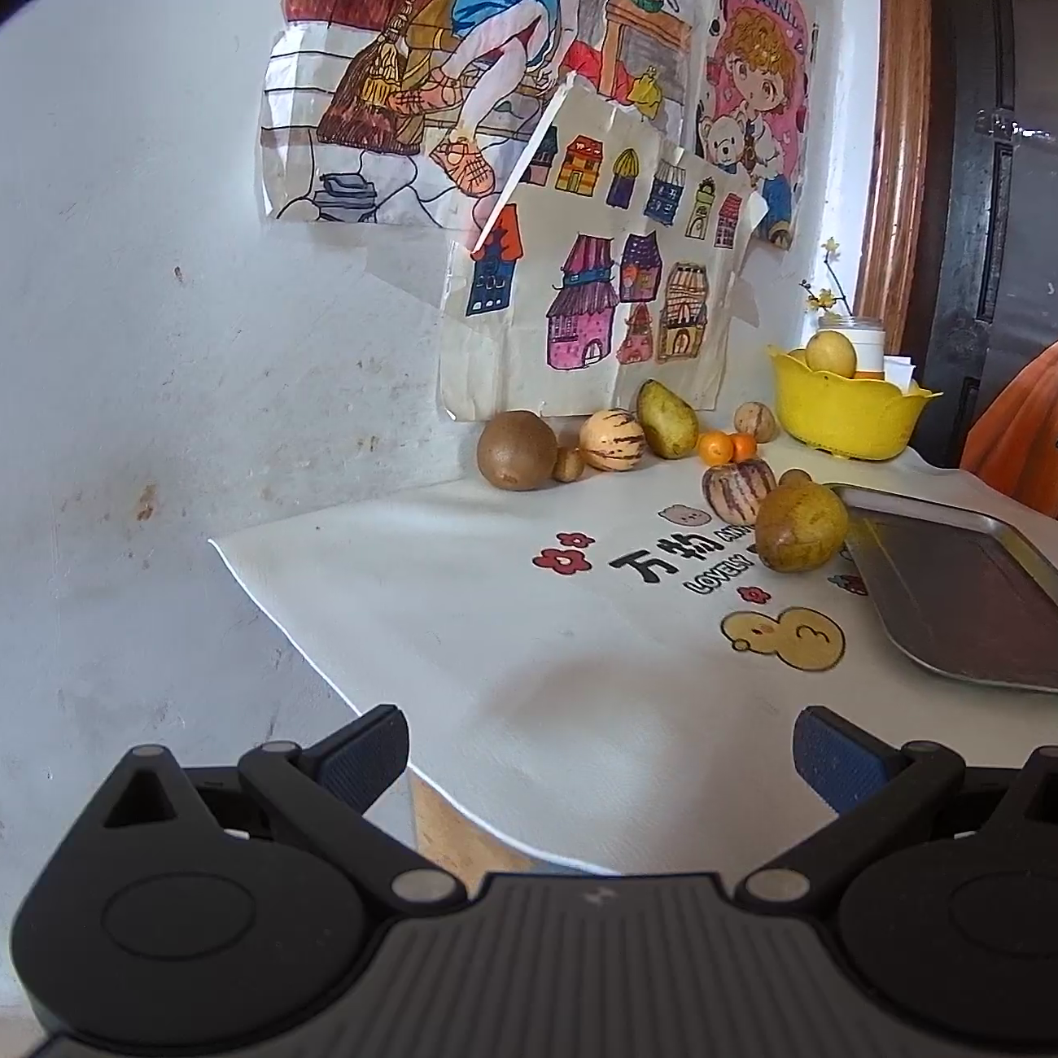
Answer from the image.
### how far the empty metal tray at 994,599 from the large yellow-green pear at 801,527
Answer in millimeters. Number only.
170

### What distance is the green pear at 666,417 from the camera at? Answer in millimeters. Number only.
518

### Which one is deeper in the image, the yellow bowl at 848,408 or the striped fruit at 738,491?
yellow bowl

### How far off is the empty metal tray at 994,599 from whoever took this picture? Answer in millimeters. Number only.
355

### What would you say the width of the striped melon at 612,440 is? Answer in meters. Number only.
0.053

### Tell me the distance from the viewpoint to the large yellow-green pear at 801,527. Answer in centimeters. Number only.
32.6

